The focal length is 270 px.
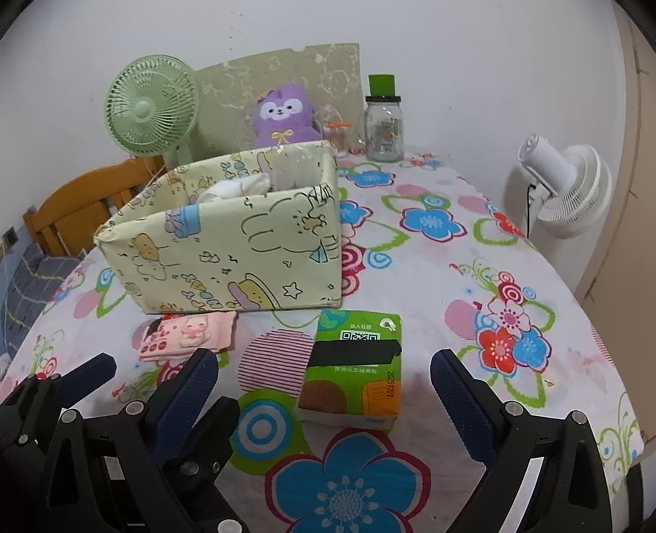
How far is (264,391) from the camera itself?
0.503ft

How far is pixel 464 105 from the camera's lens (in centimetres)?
53.4

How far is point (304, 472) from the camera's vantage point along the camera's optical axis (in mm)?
110

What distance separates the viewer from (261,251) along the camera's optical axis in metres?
0.167

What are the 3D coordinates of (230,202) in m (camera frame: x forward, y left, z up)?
(0.148, 0.057, 0.038)

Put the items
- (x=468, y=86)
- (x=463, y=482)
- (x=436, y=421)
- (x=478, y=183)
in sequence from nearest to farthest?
1. (x=463, y=482)
2. (x=436, y=421)
3. (x=468, y=86)
4. (x=478, y=183)

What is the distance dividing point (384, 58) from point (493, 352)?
64.2 centimetres

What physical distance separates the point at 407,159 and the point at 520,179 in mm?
441

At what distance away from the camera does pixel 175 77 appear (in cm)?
33.3

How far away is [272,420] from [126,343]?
0.538 ft

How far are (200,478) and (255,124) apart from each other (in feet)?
1.985

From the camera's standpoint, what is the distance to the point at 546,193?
19.63 inches

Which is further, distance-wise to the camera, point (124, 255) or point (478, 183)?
point (478, 183)

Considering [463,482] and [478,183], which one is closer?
[463,482]

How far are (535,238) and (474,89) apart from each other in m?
0.583

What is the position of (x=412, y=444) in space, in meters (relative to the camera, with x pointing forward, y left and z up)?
(0.117, -0.047, -0.097)

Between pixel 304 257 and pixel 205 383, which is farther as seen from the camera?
pixel 304 257

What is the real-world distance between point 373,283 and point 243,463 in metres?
0.170

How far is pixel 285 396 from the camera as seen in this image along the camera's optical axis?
15.0 cm

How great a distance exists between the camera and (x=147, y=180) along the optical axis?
1.994ft

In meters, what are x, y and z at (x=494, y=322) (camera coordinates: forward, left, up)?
(0.174, -0.128, -0.042)

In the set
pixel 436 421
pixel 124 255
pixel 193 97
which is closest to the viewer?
pixel 436 421

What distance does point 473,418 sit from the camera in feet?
0.224
